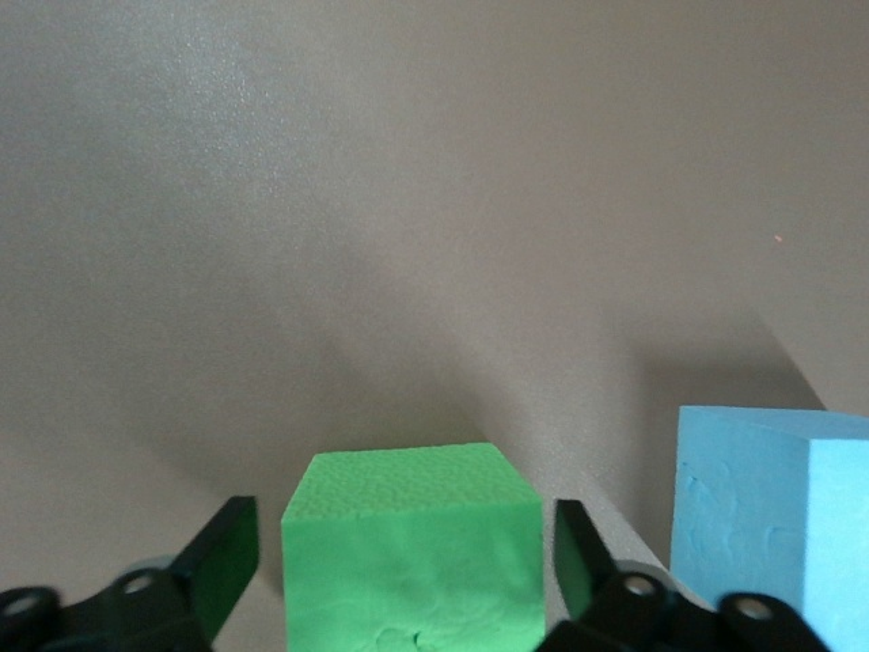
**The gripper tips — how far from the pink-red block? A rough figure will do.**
no pink-red block visible

**Point to a green block, then give the depth in metres.**
x=410, y=550, 0.12m

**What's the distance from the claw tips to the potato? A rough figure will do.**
not visible

